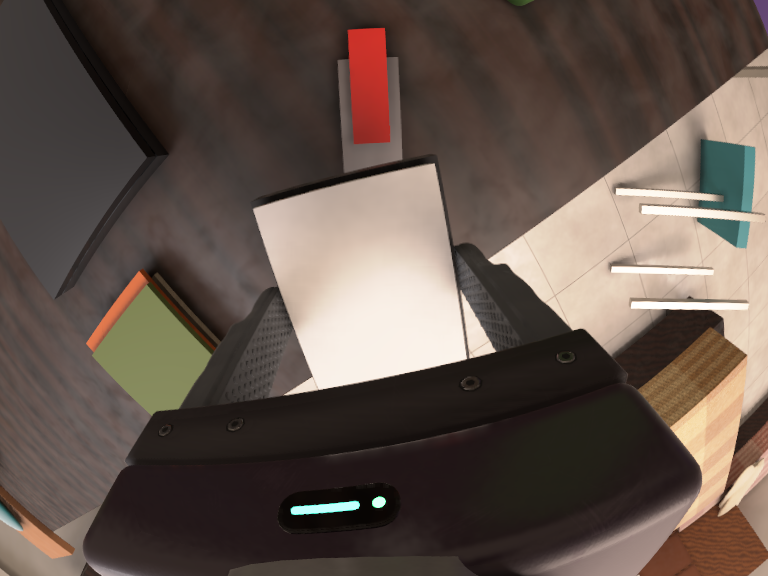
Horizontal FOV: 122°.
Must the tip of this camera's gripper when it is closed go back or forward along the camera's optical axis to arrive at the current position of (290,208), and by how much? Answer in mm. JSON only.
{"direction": "back", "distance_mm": 30}

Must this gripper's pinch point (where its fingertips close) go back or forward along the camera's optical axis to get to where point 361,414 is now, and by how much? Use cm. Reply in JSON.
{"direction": "back", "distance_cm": 11.9}

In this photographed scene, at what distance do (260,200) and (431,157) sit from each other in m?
0.082

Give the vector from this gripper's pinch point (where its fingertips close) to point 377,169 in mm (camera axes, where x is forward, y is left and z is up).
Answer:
(-29, -4, 53)

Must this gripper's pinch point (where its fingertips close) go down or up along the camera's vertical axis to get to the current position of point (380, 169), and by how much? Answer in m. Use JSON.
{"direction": "up", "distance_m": 0.053}

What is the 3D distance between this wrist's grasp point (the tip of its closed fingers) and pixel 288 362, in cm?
15.4

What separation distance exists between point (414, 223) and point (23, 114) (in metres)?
0.342

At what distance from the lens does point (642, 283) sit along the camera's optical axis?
1.161 metres

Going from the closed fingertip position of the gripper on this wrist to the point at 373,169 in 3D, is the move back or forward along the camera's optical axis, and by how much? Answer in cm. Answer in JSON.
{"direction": "back", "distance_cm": 2.9}

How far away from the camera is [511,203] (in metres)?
0.256

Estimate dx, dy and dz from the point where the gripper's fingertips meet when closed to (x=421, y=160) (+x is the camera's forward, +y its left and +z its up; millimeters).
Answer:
(-30, -24, 57)

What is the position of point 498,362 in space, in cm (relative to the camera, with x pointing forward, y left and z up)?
(7.1, -2.4, -1.5)

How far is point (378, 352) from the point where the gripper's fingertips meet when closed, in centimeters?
3.5

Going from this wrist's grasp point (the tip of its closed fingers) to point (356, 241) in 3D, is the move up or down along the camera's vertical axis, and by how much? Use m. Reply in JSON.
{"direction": "up", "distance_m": 0.020}

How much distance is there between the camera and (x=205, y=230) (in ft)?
0.833

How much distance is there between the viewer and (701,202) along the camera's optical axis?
3.306ft

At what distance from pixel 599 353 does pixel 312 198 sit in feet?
0.424

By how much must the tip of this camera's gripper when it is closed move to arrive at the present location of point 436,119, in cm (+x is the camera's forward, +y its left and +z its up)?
(4.5, -4.4, 11.7)

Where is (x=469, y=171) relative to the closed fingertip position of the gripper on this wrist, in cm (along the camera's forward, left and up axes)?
(6.0, -6.9, 8.3)

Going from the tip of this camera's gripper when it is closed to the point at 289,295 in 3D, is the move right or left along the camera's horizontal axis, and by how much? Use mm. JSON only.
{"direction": "left", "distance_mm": 39}
